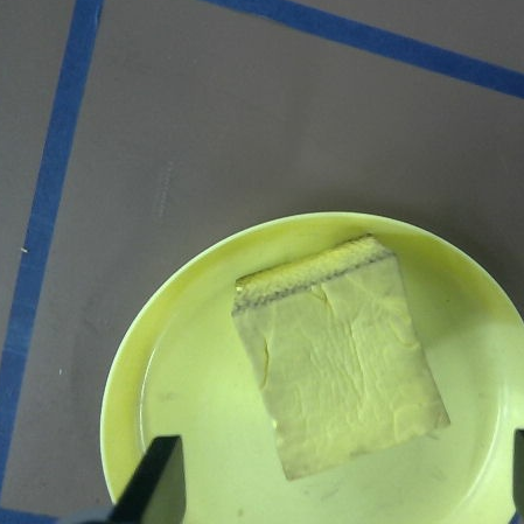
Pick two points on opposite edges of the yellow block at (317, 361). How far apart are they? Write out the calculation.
Physical span: about 5.4 cm
Edge pixels: (257, 382), (414, 330)
Span in pixels = sqrt((414 - 257)^2 + (382 - 330)^2) = 165 px
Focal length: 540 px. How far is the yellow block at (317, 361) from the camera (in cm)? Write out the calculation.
Distance from the camera = focal length * physical span / span in pixels = 540 * 5.4 / 165 = 17.7 cm
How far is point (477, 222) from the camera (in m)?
0.239
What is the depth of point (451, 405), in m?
0.248
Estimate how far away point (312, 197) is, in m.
0.230
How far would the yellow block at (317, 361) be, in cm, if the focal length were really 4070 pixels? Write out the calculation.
Distance from the camera = focal length * physical span / span in pixels = 4070 * 5.4 / 165 = 133.2 cm
